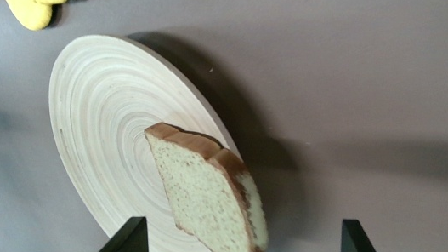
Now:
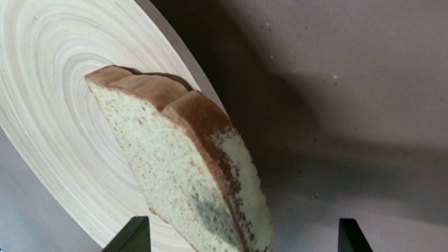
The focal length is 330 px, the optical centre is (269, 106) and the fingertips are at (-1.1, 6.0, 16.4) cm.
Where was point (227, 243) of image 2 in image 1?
[239, 242]
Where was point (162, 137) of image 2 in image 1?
[204, 175]
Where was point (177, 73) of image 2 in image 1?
[212, 135]
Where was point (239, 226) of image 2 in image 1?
[249, 229]
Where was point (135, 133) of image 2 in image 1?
[180, 170]
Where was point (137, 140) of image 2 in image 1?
[180, 175]
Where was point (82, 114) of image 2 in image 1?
[128, 152]
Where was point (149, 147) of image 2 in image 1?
[190, 180]
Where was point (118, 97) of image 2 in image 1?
[172, 147]
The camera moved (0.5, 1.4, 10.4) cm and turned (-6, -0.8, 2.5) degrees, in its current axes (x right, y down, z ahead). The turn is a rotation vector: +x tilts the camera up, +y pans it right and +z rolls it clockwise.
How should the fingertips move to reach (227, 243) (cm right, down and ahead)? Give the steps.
Match in image 1: (239, 242)
Lens distortion: small
Corrected for the turn = (239, 242) rotated by (6, 0.8, -2.5) degrees = (250, 204)
Shift in y = 204 - 243 = -39 px
Pixels from centre = 204 - 106 = 98 px
Depth = (focal length × move down - pixels from centre × move ahead) / shift = (330 × 1.4 - 98 × 10.4) / (-39) = (462 - 1019.2) / (-39) = -557.2 / (-39) = 14.3 cm
Right of the camera = (x - centre x) × depth / focal length = (227 - 269) × 14.3 / 330 = -1.8 cm
Down from the camera = (y - centre y) × depth / focal length = (243 - 106) × 14.3 / 330 = 5.9 cm
From the fingertips = (right, down, depth) - fingertips = (-1.8, 5.9, 14.3) - (-1.1, 6.0, 16.4) = (-0.7, -0.1, -2.1) cm
Between the fingers? yes
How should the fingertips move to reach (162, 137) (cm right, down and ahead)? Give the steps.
Match in image 1: (204, 175)
Lens distortion: small
Corrected for the turn = (204, 175) rotated by (6, 0.8, -2.5) degrees = (212, 142)
Shift in x = 212 - 162 = 50 px
Pixels from centre = 212 - 269 = -57 px
Depth = (focal length × move right - pixels from centre × move ahead) / shift = (330 × 0.5 - (-57) × 10.4) / 50 = (165 - (-592.8)) / 50 = 757.8 / 50 = 15.2 cm
Right of the camera = (x - centre x) × depth / focal length = (162 - 269) × 15.2 / 330 = -4.9 cm
Down from the camera = (y - centre y) × depth / focal length = (137 - 106) × 15.2 / 330 = 1.4 cm
From the fingertips = (right, down, depth) - fingertips = (-4.9, 1.4, 15.2) - (-1.1, 6.0, 16.4) = (-3.8, -4.6, -1.2) cm
Between the fingers? no
